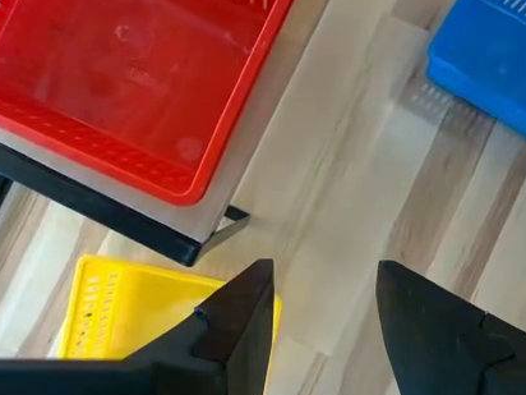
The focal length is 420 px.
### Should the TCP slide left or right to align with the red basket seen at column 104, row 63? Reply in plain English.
To bring the tool in line with the red basket seen at column 104, row 63, nudge it left.

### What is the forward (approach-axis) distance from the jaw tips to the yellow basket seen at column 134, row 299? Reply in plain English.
In the pointing direction, the distance still to close between the jaws and the yellow basket seen at column 134, row 299 is 214 mm.

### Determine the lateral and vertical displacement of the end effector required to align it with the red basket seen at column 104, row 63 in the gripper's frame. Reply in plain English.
The alignment correction needed for the red basket seen at column 104, row 63 in the end effector's frame is 112 mm left and 53 mm up.

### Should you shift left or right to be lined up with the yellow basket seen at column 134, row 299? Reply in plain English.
The lateral correction needed for the yellow basket seen at column 134, row 299 is to the left.

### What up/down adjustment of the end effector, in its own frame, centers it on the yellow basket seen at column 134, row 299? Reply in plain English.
In the wrist view, the vertical jog that puts the tool tip in line with the yellow basket seen at column 134, row 299 is 142 mm down.

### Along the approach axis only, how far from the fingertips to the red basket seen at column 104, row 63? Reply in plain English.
Counting only the direction the gripper points, the red basket seen at column 104, row 63 is ahead of the jaw tips by 133 mm.

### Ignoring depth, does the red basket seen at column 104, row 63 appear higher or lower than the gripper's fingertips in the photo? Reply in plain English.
The red basket seen at column 104, row 63 is higher in the photo.

